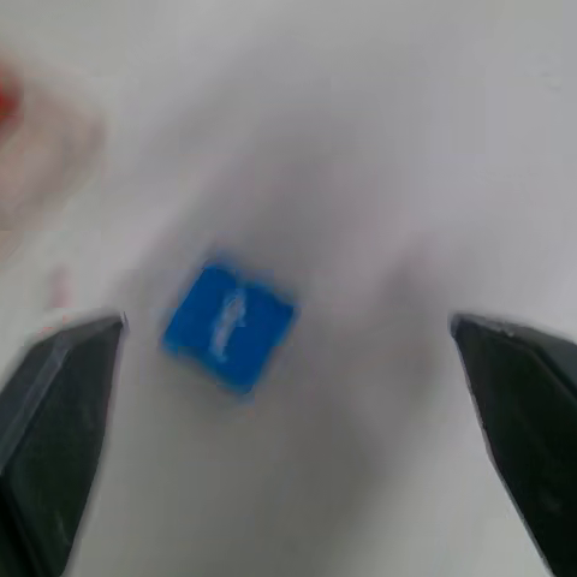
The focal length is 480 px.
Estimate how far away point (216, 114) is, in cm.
15.6
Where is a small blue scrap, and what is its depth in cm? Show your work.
Position in the image: (228, 323)
Edges: (185, 298), (272, 352)
Apparent span = √((272 − 185)² + (352 − 298)²) = 102 px
Physical span ≈ 2.8 cm
Depth = focal length × physical span ÷ apparent span = 480 × 2.8 ÷ 102 = 13.2 cm
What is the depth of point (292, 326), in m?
0.136
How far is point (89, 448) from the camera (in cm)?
7.6
